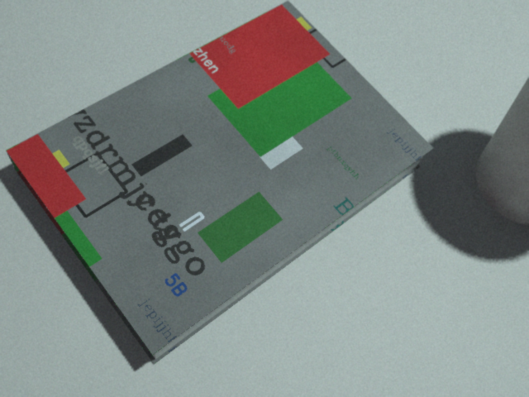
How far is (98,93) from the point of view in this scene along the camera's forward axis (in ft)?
1.239

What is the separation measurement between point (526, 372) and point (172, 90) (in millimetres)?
255

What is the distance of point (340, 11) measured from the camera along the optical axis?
0.434 metres

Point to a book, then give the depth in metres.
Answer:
(216,172), 0.338 metres

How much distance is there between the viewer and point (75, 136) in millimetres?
336

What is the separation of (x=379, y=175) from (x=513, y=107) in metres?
0.081

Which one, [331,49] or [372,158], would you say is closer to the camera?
[372,158]

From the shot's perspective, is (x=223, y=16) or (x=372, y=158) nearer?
(x=372, y=158)

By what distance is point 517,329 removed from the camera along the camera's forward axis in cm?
34.5

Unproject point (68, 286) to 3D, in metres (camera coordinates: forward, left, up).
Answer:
(0.322, 0.104, -0.047)

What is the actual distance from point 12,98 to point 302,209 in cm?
18.8

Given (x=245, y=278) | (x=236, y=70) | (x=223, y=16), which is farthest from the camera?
(x=223, y=16)

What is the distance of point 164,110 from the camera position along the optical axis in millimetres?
351

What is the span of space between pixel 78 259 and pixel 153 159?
0.067m

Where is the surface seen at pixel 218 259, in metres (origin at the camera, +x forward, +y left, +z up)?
(0.315, 0.024, -0.031)

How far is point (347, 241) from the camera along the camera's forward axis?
0.356 m

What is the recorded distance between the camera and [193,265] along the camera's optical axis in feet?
1.024

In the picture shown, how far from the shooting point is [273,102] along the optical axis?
1.191 feet
